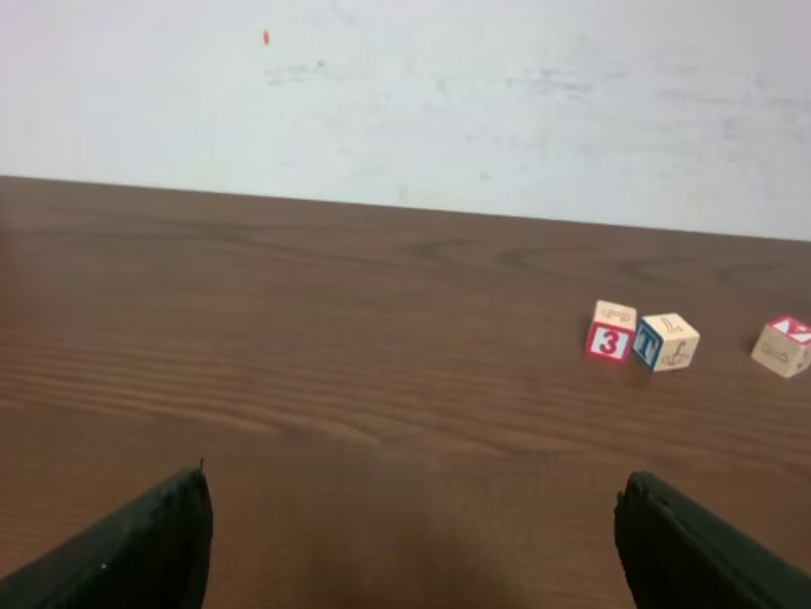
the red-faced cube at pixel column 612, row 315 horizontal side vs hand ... right
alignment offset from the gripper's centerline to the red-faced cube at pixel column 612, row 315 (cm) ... right 14.1, down 10.8
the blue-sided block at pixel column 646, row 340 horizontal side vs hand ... right
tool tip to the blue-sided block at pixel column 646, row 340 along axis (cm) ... 26.9
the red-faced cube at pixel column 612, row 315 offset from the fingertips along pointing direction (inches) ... 11.1
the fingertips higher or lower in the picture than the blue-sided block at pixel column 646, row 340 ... lower
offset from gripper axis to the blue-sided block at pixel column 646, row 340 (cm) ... right 16.4, down 12.2
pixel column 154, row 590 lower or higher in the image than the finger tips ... lower
